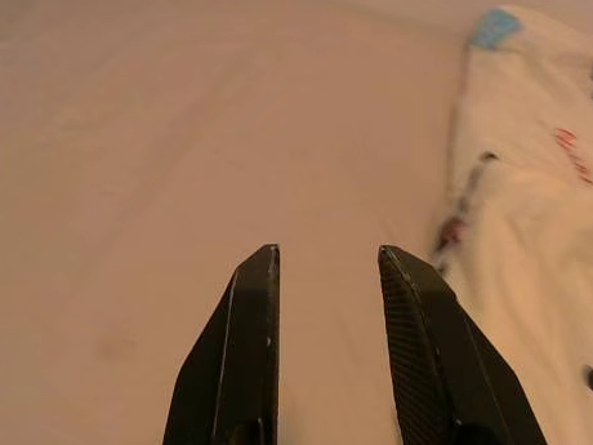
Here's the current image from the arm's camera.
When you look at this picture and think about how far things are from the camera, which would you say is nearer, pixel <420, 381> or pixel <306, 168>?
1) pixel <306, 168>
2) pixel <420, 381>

2) pixel <420, 381>

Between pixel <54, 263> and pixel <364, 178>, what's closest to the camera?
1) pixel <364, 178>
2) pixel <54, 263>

2) pixel <54, 263>

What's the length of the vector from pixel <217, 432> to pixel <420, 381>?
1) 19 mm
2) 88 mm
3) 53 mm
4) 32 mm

4) 32 mm

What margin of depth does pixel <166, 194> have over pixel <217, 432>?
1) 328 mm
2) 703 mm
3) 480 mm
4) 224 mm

3) 480 mm

